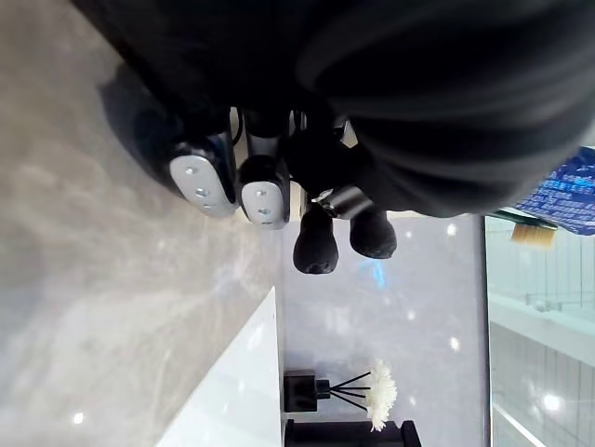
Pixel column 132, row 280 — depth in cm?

The depth is 8.7 centimetres.

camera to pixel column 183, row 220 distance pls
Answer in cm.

About 11.2 centimetres from the camera.

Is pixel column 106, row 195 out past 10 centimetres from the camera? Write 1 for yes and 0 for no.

0

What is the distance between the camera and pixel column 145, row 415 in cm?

It's 9.7 centimetres away.

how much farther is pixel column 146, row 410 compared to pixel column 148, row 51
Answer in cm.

Around 3.7 centimetres deeper.

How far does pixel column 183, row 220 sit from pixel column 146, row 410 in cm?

It's about 6.9 centimetres.

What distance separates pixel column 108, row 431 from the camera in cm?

Looks like 8.0 centimetres.

